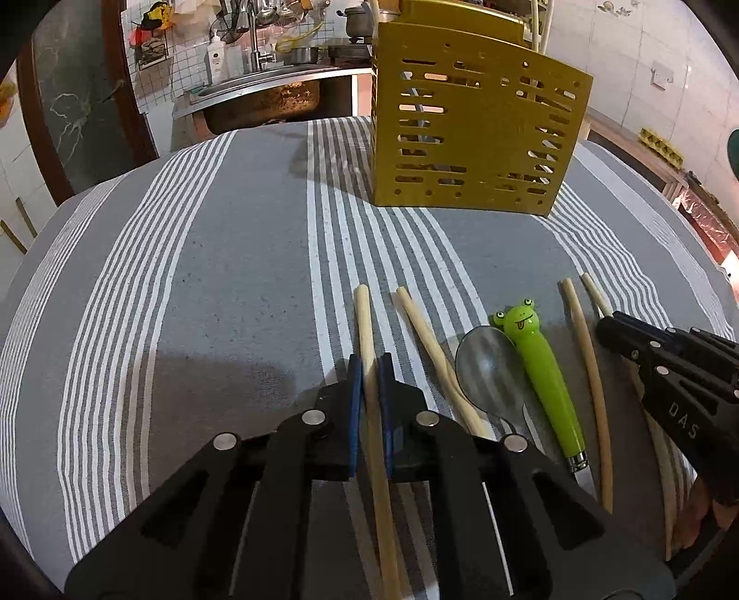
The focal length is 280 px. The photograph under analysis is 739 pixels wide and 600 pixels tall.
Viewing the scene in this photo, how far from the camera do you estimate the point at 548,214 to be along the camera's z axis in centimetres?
20.2

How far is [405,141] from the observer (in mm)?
161

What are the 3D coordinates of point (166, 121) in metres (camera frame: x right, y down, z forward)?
(-0.955, -0.816, 0.904)

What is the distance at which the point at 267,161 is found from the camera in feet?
0.783

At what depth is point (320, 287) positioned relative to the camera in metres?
0.150

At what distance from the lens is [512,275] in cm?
15.6

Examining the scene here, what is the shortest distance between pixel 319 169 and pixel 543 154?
0.600ft

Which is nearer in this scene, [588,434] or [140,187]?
[588,434]

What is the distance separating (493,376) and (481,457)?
4.8 centimetres

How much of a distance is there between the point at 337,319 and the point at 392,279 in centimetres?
3.8

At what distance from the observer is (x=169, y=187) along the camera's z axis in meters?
0.222

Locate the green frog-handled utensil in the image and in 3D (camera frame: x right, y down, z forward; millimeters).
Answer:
(541,369), at (78, 34, 109)

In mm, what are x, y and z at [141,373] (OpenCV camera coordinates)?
(-121, 42, 111)

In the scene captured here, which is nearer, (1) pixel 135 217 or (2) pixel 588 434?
(2) pixel 588 434

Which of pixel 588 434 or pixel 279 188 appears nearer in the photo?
pixel 588 434

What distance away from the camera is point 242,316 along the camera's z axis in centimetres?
13.7

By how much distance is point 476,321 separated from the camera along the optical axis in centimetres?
13.7

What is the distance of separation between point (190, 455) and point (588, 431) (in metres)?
0.184

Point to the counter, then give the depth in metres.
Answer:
(222,259), 0.161 metres
